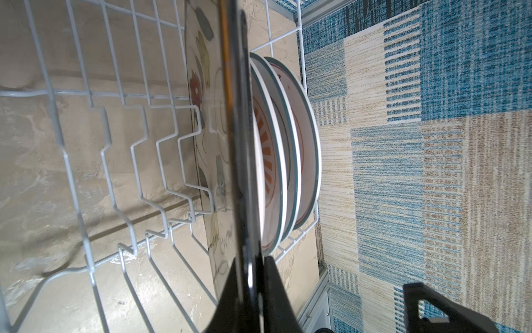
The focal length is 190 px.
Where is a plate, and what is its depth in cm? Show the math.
Pixel: (314, 146)
Edge pixels: (287, 68), (311, 212)
Size in pixels = sqrt((311 - 287)**2 + (212 - 68)**2) = 146 px
Actual size ~ 13.0 cm
Distance = focal length * actual size / size in pixels = 190 * 13.0 / 146 = 16.9 cm
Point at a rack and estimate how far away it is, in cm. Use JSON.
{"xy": [170, 223], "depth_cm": 24.5}
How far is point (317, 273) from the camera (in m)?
0.59
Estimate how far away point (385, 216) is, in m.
0.49
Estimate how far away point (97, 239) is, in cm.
19.3
